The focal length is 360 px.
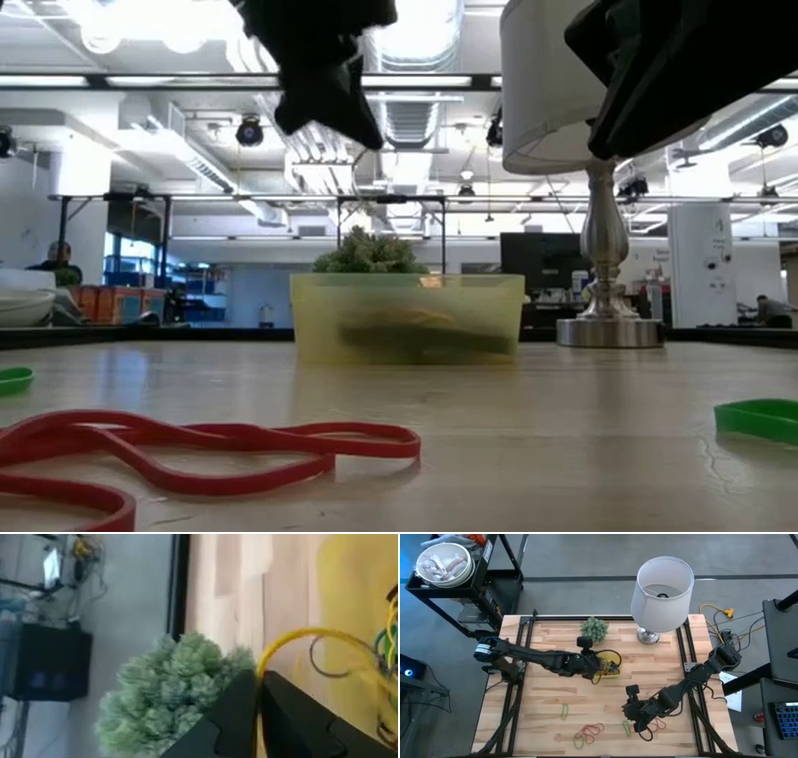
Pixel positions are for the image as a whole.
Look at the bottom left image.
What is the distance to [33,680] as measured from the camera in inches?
95.22

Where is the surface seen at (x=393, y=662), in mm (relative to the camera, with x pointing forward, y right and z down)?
(210, 117, 10)

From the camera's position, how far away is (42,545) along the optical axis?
3598 millimetres

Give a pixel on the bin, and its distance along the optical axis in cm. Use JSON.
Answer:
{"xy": [356, 564], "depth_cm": 26.1}

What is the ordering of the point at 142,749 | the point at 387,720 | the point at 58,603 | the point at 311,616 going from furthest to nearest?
the point at 58,603, the point at 311,616, the point at 142,749, the point at 387,720

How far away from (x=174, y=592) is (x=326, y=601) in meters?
0.258

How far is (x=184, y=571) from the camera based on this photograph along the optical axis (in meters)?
0.475

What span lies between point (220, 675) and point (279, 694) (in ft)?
0.627

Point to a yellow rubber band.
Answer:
[306,631]

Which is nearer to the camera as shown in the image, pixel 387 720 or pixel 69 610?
pixel 387 720

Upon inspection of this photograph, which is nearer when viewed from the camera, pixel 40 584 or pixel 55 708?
pixel 55 708

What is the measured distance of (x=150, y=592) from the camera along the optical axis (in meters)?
2.182

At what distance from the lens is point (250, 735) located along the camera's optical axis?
68 millimetres

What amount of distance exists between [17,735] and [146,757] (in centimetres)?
290.7

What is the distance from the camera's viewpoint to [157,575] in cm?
214.3

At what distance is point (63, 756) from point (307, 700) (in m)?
2.911

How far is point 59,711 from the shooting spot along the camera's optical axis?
9.407 ft

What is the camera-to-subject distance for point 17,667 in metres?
2.377

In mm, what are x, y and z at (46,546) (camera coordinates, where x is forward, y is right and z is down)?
(3497, -1453, -952)
